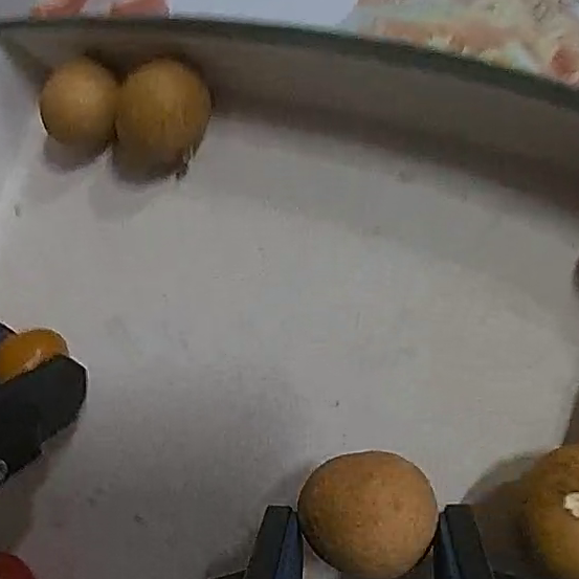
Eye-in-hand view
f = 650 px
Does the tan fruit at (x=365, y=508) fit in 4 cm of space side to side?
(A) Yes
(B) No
(A) Yes
